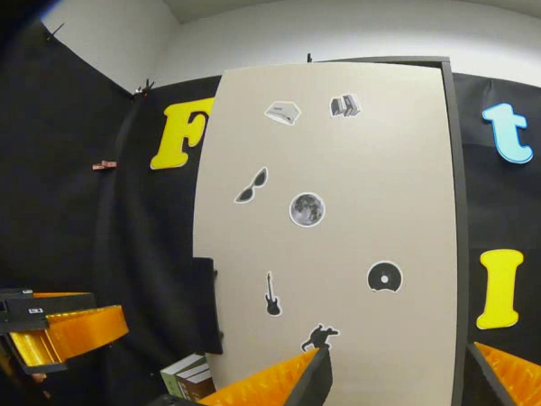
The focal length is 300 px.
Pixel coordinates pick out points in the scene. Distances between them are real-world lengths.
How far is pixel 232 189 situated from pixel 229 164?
1.55 inches

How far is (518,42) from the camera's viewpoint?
2.601 feet

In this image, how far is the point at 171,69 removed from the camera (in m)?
1.228

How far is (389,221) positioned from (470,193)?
0.598 meters

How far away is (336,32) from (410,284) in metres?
1.286

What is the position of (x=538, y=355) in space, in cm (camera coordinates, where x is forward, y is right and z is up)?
(49.8, 79.5, -58.1)

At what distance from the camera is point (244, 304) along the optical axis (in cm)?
34.4

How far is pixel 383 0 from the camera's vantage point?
112.5 cm

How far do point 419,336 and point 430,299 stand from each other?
0.056 meters

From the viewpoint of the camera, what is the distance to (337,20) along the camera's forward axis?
113.7cm

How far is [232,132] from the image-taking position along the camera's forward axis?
0.398 m

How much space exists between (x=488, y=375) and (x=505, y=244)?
0.829m

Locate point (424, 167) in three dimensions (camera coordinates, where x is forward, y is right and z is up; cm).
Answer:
(31.7, 18.6, 5.3)

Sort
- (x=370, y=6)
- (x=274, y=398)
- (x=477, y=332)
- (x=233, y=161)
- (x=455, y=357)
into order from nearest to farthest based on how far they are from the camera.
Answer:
(x=274, y=398)
(x=455, y=357)
(x=233, y=161)
(x=477, y=332)
(x=370, y=6)

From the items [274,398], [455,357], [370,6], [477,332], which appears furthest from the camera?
[370,6]

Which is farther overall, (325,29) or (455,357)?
(325,29)

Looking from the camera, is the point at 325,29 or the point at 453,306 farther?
the point at 325,29

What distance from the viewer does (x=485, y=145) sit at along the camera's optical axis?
0.722 metres

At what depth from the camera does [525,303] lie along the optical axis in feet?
1.865

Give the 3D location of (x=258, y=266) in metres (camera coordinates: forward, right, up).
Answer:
(0.350, -0.018, -0.086)

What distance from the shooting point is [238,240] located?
364 millimetres

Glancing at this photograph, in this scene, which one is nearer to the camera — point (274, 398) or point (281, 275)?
point (274, 398)

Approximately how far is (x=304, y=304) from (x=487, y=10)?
176.9 centimetres
